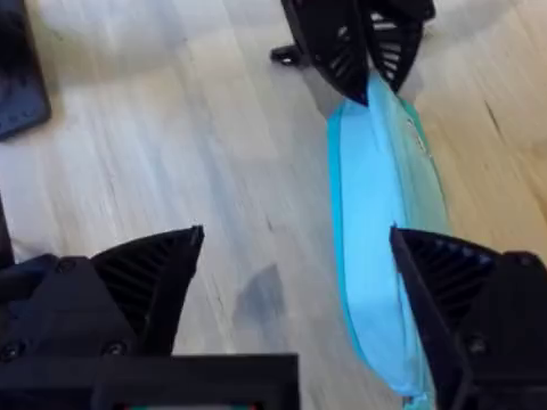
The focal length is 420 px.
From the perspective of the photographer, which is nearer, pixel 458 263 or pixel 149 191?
pixel 458 263

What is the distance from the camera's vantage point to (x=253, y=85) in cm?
38.6

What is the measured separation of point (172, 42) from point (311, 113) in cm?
15.7

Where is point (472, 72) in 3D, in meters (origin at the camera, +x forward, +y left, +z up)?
(0.352, -0.172, 0.115)

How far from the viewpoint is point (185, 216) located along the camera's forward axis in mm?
380

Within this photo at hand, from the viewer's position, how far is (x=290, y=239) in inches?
14.15

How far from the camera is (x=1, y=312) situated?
38.2 cm

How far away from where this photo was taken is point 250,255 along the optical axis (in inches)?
14.32

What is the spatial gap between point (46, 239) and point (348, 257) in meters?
0.285

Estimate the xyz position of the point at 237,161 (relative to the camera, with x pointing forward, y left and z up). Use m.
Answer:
(0.378, 0.032, 0.040)

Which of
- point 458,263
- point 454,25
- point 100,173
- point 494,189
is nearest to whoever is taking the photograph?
point 458,263

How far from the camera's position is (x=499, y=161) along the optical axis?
0.336m

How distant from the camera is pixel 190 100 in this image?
0.395 metres

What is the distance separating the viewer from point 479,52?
1.158 ft

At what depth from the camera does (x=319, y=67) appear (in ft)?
0.890

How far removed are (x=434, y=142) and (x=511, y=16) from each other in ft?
0.436

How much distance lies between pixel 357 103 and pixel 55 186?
295mm

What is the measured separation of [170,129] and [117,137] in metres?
0.052

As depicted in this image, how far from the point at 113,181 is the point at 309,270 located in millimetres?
201

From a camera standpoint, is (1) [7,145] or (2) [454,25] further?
(1) [7,145]

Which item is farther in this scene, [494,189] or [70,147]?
[70,147]

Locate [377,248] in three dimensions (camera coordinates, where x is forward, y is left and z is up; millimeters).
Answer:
(268, -68, -28)

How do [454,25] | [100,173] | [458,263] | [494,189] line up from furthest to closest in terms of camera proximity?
[100,173]
[454,25]
[494,189]
[458,263]
